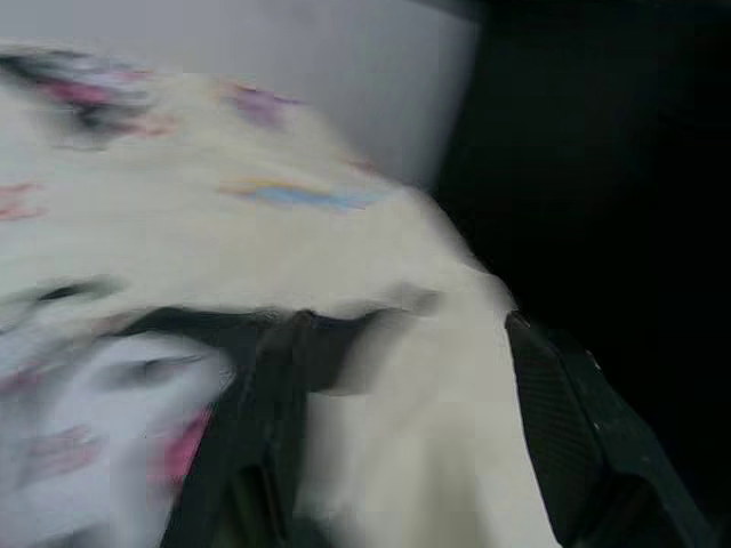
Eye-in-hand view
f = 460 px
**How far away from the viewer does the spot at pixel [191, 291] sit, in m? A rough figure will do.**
The camera sees the spot at pixel [191, 291] at a depth of 0.22 m.

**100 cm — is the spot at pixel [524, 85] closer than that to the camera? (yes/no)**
Yes

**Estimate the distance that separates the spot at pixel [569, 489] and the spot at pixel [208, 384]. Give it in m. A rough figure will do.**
Between the spot at pixel [569, 489] and the spot at pixel [208, 384], the distance is 0.13 m.

